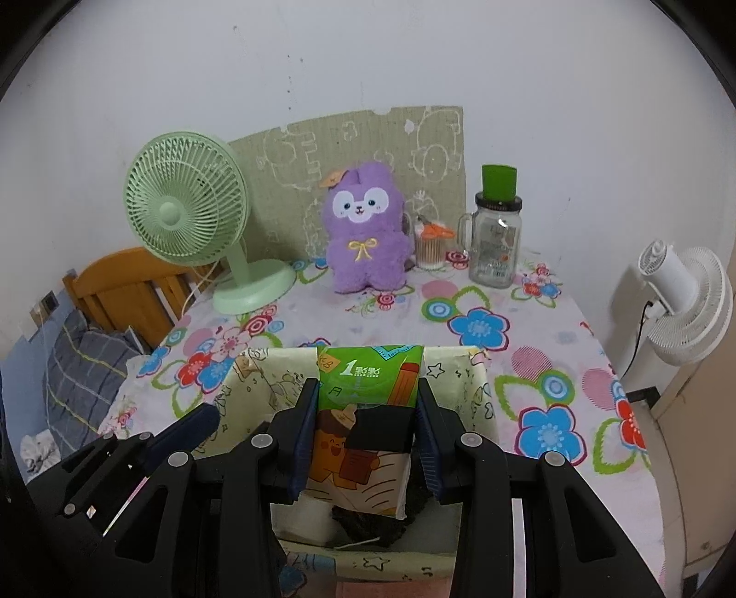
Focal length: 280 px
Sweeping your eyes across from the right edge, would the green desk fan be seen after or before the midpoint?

after

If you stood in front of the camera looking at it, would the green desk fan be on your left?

no

